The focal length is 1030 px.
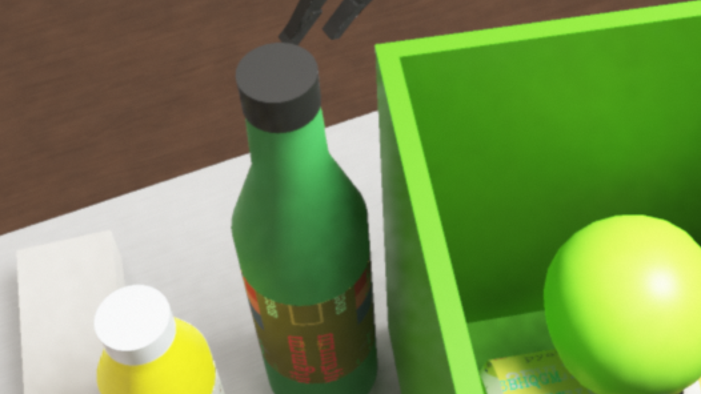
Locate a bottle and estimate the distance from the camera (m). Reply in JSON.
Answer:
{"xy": [303, 241], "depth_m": 0.423}

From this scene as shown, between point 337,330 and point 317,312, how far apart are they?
23 millimetres

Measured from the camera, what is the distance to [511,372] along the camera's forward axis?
0.481 metres

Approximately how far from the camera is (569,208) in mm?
494

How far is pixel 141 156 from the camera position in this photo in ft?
5.916

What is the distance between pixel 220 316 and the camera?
0.584 m

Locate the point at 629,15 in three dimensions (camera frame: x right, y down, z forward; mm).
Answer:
(110, -72, 401)

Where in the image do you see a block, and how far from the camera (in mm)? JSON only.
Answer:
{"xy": [64, 328], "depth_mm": 553}

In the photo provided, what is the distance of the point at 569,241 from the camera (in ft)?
1.471

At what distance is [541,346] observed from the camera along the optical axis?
1.831 feet

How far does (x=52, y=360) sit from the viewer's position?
1.780 feet

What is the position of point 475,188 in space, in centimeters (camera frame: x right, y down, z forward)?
(5.7, -0.4, 46.9)

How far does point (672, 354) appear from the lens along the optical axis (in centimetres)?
41.2
